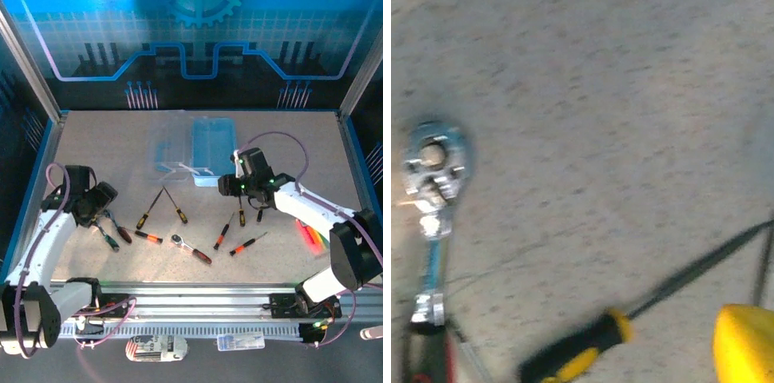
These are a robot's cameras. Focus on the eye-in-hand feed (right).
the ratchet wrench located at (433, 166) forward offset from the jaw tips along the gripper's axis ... 8.5 cm
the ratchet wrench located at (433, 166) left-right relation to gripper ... left
